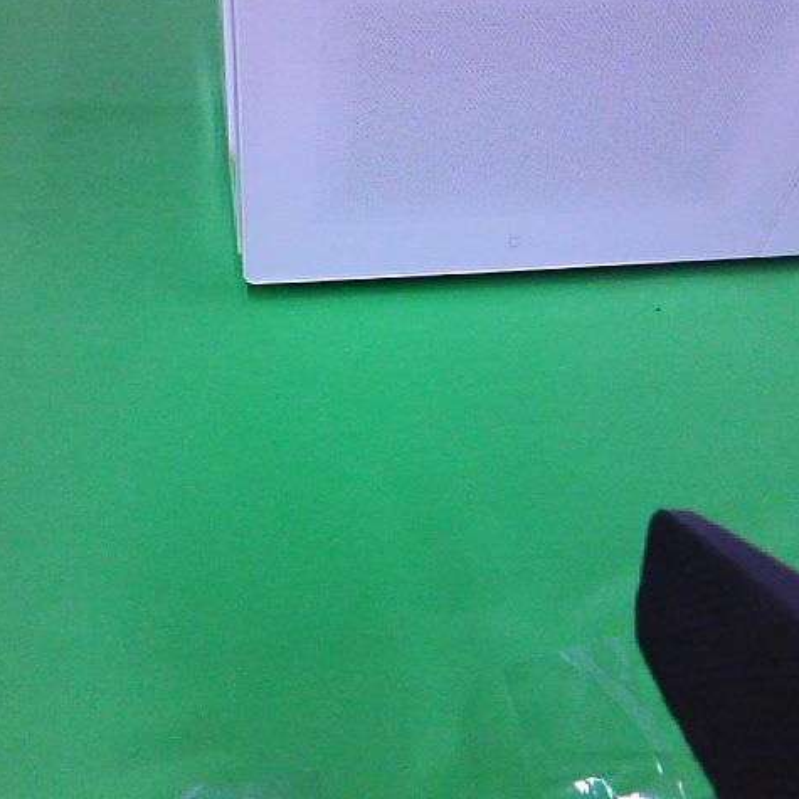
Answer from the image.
Operator: to point at the microwave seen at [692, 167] how must the gripper move in left right and up down
A) left by 22.5 centimetres, then up by 0.4 centimetres B) right by 22.5 centimetres, then up by 0.4 centimetres
Robot: B
